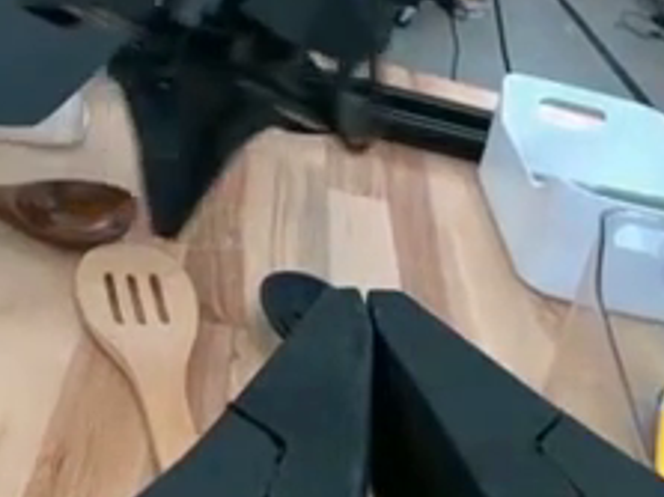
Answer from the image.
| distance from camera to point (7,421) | 16.4 inches. |
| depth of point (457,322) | 23.1 inches. |
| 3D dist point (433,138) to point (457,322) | 9.8 inches. |
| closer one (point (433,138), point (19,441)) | Point (19,441). |
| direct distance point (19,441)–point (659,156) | 19.7 inches. |
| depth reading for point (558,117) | 29.4 inches. |
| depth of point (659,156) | 28.1 inches. |
